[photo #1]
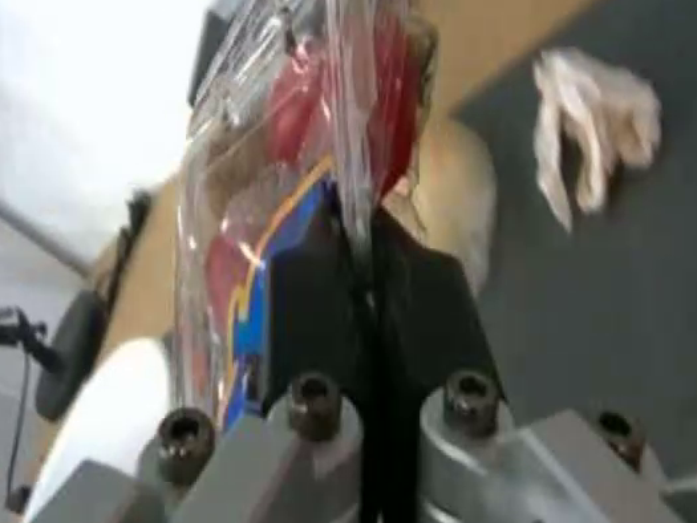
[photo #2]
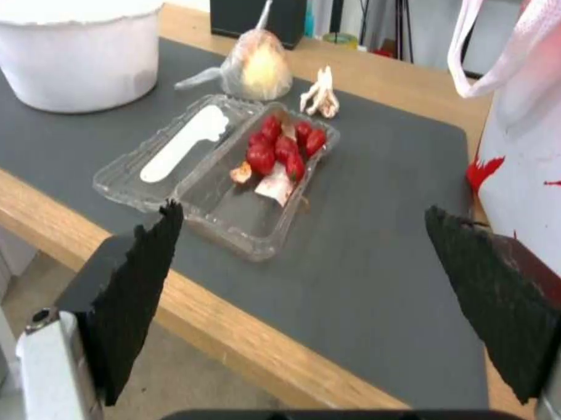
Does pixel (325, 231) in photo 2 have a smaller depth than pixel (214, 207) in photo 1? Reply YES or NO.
NO.
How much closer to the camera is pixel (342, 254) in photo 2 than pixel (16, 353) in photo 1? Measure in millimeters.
882
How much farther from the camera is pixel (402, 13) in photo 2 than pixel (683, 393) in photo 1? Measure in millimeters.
2437
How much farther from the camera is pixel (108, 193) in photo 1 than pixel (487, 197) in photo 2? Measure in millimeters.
640
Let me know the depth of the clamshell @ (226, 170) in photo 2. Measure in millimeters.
345
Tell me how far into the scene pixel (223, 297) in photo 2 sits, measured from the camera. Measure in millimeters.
244
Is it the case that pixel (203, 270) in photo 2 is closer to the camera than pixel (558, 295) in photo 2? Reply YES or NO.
NO.
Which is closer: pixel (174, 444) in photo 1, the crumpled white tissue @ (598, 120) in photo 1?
pixel (174, 444) in photo 1
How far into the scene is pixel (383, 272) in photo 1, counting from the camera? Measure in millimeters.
125
